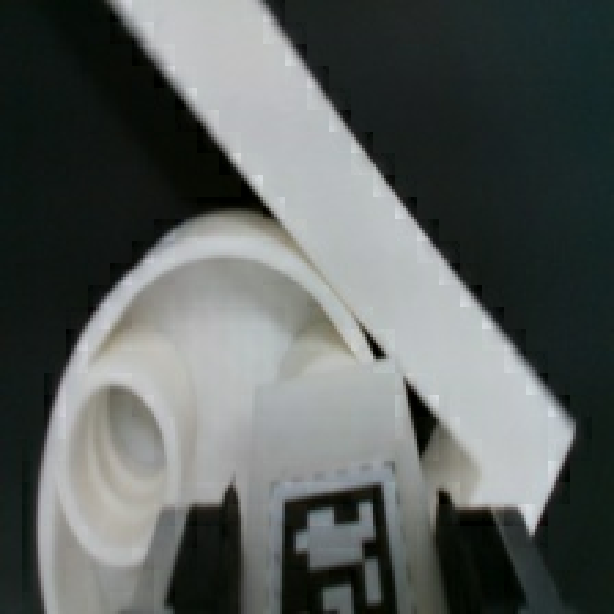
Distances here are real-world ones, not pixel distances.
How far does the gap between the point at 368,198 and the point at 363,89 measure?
3.5 cm

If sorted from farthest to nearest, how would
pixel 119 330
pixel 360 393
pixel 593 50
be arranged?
pixel 593 50 → pixel 119 330 → pixel 360 393

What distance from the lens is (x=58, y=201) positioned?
0.436ft

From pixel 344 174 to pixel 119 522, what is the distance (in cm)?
8.3

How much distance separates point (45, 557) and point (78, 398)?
1.07 inches

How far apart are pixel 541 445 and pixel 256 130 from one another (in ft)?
0.304

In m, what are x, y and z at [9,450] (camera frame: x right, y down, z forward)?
(-0.099, 0.027, 0.142)

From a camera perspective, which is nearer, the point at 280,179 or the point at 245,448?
the point at 280,179

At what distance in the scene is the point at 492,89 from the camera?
0.454 ft

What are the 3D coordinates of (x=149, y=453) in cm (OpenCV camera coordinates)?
(-5.1, 2.7, 13.7)

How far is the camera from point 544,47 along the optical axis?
0.453ft

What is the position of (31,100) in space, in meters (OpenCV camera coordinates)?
(-0.083, -0.034, 0.129)

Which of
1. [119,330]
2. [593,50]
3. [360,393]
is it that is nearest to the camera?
[360,393]

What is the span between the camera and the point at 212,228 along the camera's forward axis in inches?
4.52

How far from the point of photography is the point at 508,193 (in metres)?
0.143

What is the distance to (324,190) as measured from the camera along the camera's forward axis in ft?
0.354

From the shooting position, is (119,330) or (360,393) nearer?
(360,393)

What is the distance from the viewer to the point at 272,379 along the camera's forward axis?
0.134 m

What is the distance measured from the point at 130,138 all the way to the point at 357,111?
70mm

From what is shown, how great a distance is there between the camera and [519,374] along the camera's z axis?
119mm

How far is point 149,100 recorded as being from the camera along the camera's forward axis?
13.0 cm

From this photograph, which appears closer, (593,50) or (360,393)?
(360,393)

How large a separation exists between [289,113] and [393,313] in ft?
0.130
